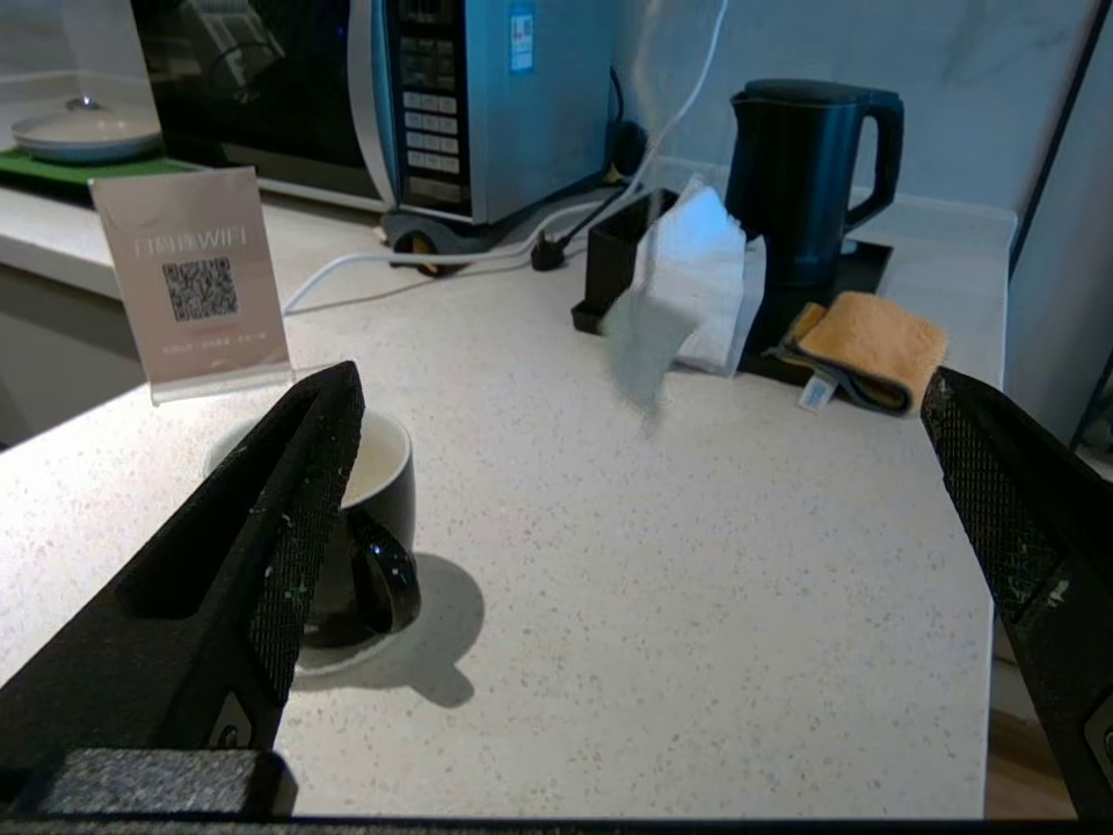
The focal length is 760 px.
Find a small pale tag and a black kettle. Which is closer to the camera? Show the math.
Small pale tag: pixel (821, 386), depth ≈ 58.4 cm
Black kettle: pixel (800, 117), depth ≈ 68.8 cm
Compare the depths: 58.4 < 68.8
Closer to the camera: small pale tag
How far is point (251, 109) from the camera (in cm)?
86.2
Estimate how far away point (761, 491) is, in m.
0.490
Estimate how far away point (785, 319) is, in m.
0.693
